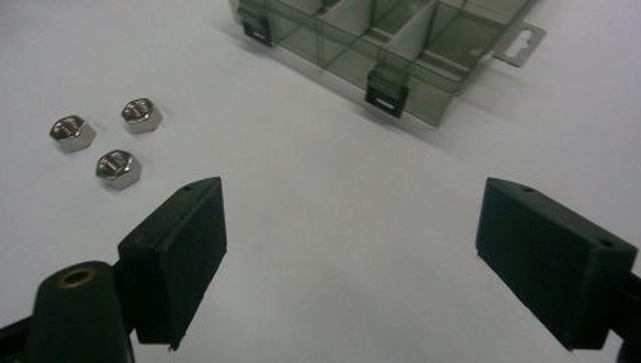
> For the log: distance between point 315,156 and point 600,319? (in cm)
Looks like 15.8 centimeters.
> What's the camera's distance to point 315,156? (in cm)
Somewhere near 20.6 centimeters.
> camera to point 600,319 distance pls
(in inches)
2.6 inches.
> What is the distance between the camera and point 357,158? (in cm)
Estimated at 20.4 centimeters.
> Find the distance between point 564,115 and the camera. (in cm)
Roughly 21.5 centimeters.
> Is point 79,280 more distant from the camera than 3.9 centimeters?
yep
